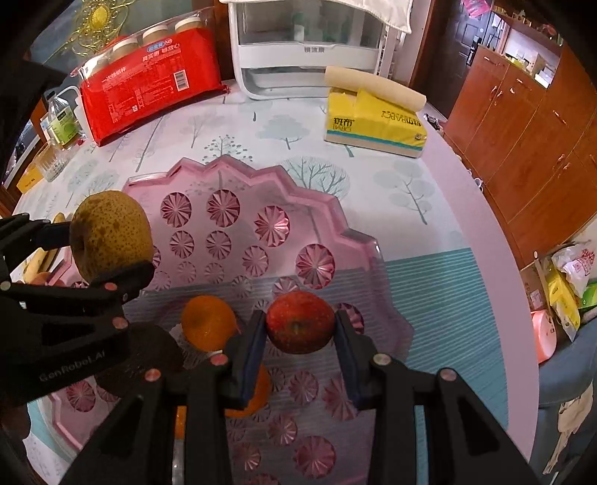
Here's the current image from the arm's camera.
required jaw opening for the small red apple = 33 mm
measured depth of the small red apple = 104 mm
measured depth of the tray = 137 mm
